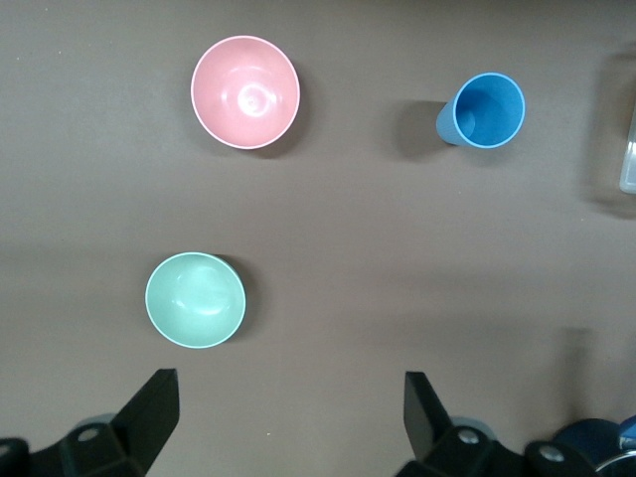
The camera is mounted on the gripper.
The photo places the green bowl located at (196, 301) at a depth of fifty-seven centimetres.
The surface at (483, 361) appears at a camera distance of fifty-nine centimetres.
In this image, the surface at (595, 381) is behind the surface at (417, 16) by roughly eight centimetres.
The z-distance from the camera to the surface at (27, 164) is fifty-four centimetres.
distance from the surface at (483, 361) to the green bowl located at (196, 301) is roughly forty-five centimetres
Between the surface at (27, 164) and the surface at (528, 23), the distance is seventy-two centimetres.
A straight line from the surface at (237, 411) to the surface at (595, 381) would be fifty-seven centimetres long.
